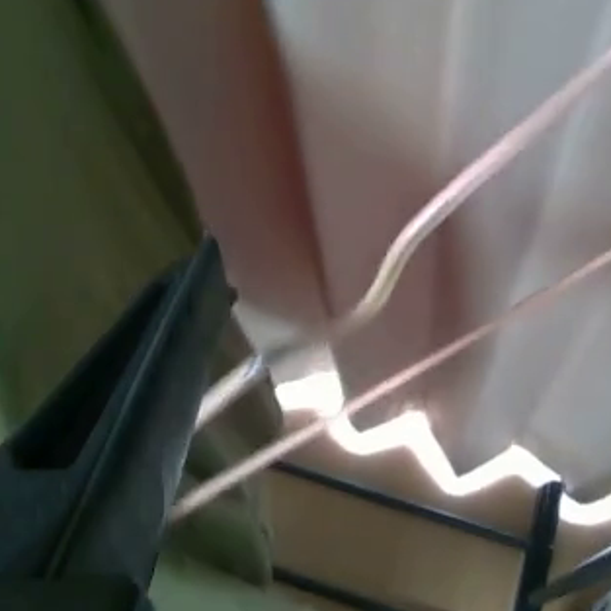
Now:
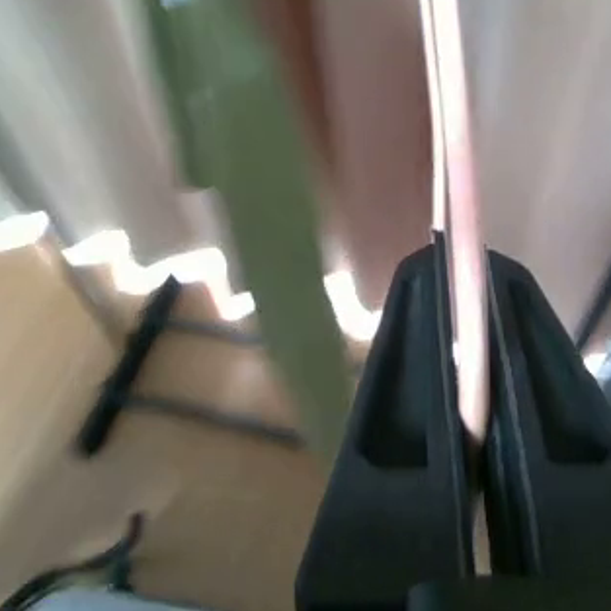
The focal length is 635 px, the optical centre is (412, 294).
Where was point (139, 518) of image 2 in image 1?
out of view
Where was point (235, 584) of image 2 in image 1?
out of view
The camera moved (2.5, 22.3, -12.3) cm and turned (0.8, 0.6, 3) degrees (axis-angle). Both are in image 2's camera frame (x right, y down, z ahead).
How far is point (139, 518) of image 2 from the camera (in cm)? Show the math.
Same point in image 1: out of view, so can't triangulate
Depth ~ 101.8 cm
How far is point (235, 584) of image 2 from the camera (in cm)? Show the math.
Same point in image 1: out of view, so can't triangulate
Depth ~ 98.6 cm
